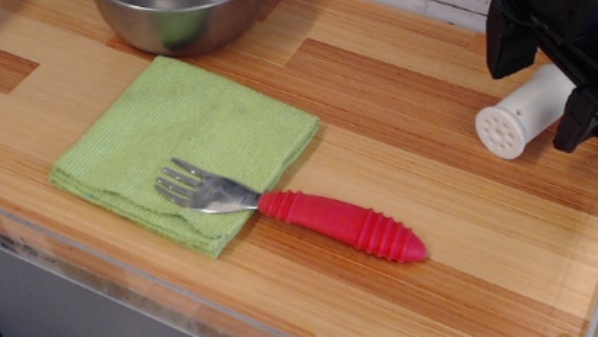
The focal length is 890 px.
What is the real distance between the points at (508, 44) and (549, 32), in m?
0.046
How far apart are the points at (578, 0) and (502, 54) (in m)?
0.079
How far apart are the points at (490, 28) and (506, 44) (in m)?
0.012
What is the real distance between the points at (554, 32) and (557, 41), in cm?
2.2
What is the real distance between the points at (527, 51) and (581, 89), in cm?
6.6
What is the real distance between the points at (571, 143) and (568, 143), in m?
0.003
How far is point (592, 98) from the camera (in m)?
0.399
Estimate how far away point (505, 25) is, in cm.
43.6
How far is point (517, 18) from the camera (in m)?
0.436
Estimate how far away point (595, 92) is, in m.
0.400
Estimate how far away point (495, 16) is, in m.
0.442
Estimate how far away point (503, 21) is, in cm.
43.6
